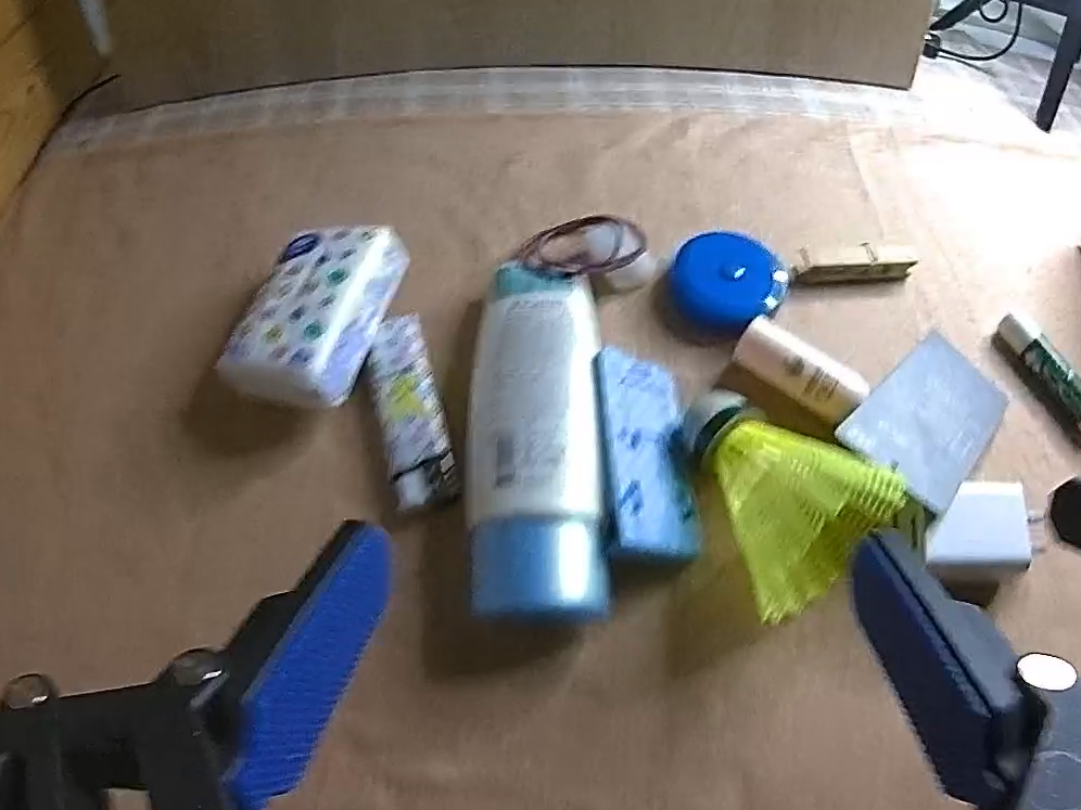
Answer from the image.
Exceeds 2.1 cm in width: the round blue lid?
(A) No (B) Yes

(B)

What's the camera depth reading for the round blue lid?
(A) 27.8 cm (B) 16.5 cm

(A)

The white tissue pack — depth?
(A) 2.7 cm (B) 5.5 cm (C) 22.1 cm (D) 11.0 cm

(C)

